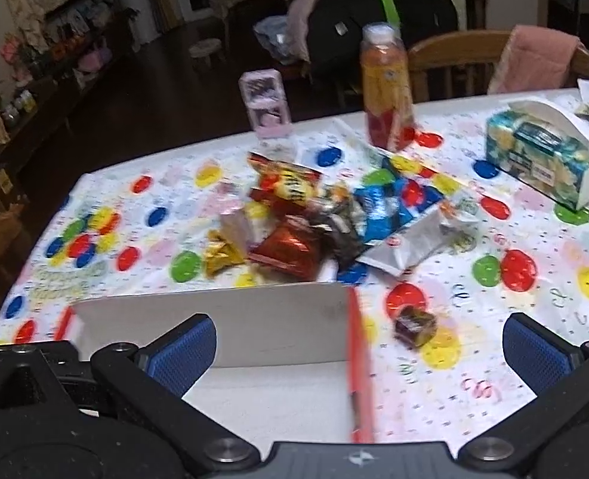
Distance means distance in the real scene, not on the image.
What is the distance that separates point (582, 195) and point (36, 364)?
0.55m

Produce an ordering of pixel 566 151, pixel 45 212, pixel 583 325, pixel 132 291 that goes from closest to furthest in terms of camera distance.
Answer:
1. pixel 583 325
2. pixel 566 151
3. pixel 132 291
4. pixel 45 212

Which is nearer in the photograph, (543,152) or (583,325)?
(583,325)

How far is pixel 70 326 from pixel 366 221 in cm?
34.9

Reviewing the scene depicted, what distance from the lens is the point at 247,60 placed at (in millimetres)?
3131

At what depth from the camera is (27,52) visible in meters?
2.79

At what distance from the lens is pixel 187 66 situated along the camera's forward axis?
3.38 meters

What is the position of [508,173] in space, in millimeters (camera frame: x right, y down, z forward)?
(286, -88, 549)

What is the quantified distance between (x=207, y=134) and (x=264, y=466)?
2.45 meters

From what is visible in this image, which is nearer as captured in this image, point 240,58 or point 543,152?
point 543,152

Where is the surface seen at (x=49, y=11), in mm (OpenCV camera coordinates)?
(-2168, -1858, 3030)

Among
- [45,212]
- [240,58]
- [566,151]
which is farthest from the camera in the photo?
[240,58]

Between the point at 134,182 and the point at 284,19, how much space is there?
84.58 inches

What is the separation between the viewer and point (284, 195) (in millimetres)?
541

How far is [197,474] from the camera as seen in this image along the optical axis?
5.8cm

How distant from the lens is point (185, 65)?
3.42 metres

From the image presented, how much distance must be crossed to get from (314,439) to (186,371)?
0.944ft

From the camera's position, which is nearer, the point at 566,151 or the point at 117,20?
the point at 566,151

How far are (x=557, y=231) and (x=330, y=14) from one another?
170.0 cm

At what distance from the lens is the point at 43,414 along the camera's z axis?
0.06 meters

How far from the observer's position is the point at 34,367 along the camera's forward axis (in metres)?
0.08

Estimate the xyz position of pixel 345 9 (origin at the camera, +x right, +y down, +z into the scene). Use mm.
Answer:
(206, -1026, 1808)

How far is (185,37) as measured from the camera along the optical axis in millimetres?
4109
